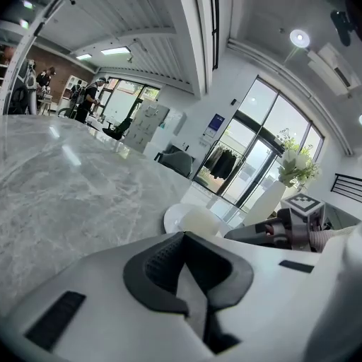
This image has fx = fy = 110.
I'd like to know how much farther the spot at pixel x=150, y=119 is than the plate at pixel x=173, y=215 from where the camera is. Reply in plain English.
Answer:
244 cm behind.
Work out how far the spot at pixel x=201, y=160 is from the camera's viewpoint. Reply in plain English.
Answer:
That's 301 cm.
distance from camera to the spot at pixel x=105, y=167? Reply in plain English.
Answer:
That's 23 cm.
